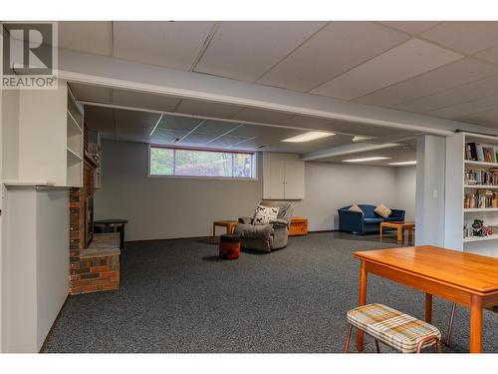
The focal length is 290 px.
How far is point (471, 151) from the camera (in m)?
4.29
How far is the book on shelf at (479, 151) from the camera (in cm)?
437.9
